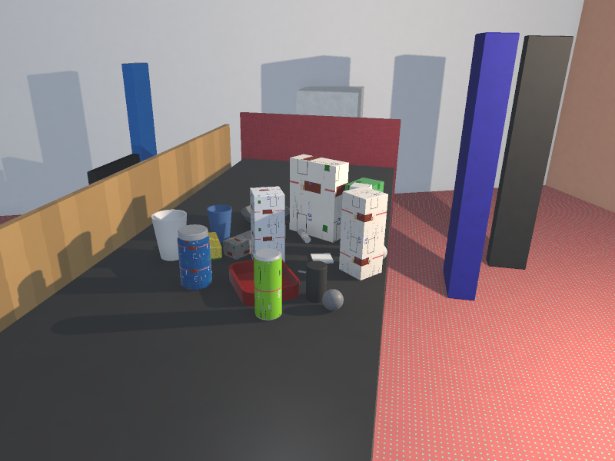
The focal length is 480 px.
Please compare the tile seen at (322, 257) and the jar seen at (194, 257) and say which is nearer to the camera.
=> the jar
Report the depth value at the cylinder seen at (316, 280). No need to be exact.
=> 972 millimeters
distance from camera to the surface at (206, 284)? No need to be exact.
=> 1035 millimeters
